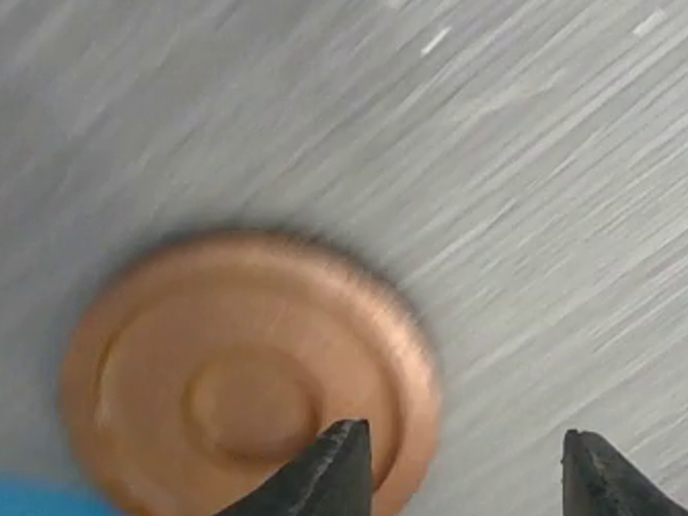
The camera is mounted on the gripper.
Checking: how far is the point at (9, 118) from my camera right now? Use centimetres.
about 25.0 cm
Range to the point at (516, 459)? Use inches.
about 10.9 in
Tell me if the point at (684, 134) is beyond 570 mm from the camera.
no
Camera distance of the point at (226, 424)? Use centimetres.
about 27.1 cm
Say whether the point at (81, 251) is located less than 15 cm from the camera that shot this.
no
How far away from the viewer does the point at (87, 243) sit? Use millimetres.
about 261 mm
